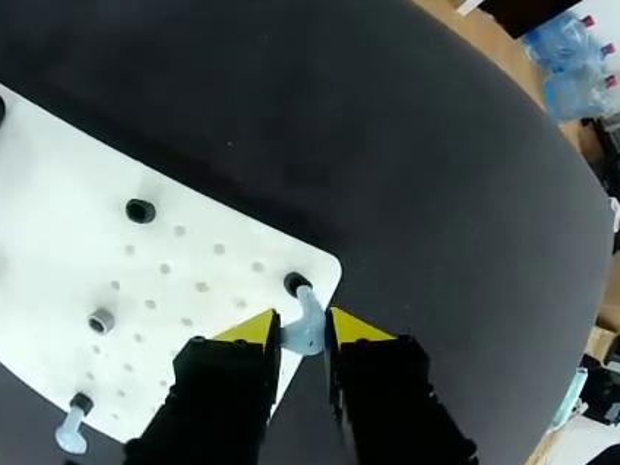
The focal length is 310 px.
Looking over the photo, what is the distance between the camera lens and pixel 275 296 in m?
0.144

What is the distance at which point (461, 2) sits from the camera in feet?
3.520

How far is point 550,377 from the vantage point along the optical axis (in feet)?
0.724

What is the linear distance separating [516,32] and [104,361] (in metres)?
1.923

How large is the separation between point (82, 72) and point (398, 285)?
0.712 feet

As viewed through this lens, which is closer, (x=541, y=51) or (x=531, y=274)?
(x=531, y=274)

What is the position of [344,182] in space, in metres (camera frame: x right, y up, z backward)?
(0.018, 0.026, -0.157)

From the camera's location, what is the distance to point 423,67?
16.7 cm

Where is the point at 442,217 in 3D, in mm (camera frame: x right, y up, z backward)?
(78, 8, -172)

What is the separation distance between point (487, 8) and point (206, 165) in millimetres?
1755

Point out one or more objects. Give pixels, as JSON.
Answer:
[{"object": "light blue earbud", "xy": [301, 322]}, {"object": "white peg board", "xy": [38, 224]}]

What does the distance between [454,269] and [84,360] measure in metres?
0.220

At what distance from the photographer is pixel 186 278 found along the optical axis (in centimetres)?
13.5

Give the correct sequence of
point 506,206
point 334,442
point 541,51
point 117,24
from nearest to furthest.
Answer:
point 117,24 < point 334,442 < point 506,206 < point 541,51

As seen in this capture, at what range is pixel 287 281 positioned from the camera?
143 mm

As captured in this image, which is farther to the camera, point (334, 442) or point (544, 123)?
point (544, 123)

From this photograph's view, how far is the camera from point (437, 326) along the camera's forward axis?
0.175 m

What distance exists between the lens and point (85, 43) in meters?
0.119
